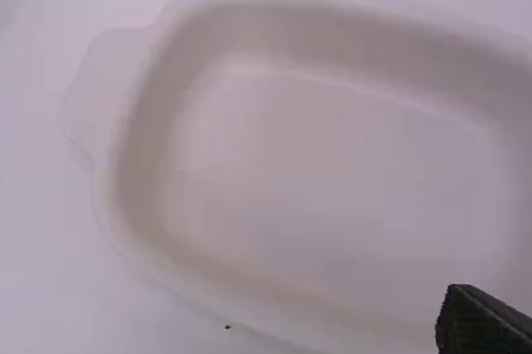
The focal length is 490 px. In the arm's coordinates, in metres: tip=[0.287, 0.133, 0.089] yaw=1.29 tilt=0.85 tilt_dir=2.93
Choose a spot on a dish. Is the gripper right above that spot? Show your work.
Dish: at (341, 156)
Spot straight below the gripper: (231, 327)
Error right in the image ~ 0.053 m
Error up in the image ~ 0.076 m
Image right, in the arm's axes = (cos(yaw), sin(yaw)) = (cos(1.29), sin(1.29)) = (0.277, 0.961)
Image up, in the arm's axes = (-sin(yaw), cos(yaw)) = (-0.961, 0.277)
Move = error right * image right + error up * image up = 0.053 * (0.277, 0.961) + 0.076 * (-0.961, 0.277) = (-0.058, 0.072) m
Goal = tip + move = (0.287, 0.133) + (-0.058, 0.072) = (0.229, 0.205) m
Distance to move = sqrt((-0.058)**2 + 0.072**2) = 0.092 m
Lined up (within 0.02 m)? 0.092 >= 0.02, so no
